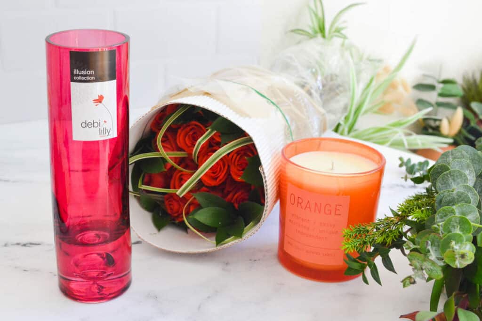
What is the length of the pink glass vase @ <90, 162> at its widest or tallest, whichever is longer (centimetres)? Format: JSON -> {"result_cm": 24.3}
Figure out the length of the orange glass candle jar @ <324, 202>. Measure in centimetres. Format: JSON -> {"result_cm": 14.1}
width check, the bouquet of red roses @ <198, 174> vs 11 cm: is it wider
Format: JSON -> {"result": true}
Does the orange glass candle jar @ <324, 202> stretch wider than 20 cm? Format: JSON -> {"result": false}
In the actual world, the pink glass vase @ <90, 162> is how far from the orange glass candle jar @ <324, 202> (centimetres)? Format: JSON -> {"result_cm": 22.8}
